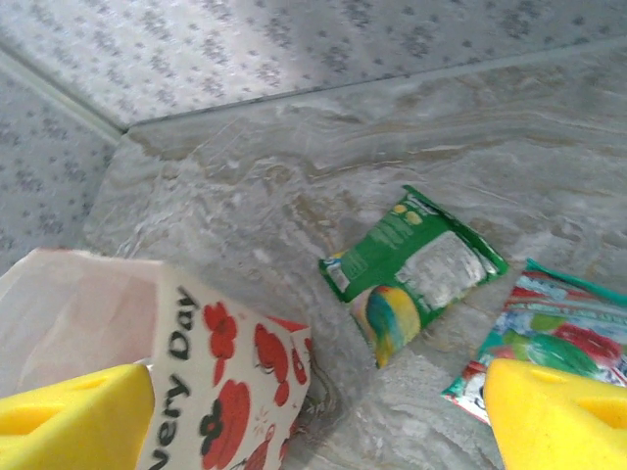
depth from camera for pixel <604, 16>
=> It's roughly 41 cm from the lens.
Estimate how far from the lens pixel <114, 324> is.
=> Close to 35 cm.
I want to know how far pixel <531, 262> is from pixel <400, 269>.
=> Best guess: 12 cm.
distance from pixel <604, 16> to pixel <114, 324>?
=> Close to 59 cm.
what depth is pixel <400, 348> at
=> Estimated at 39 cm.
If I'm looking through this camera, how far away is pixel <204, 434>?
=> Maybe 23 cm.
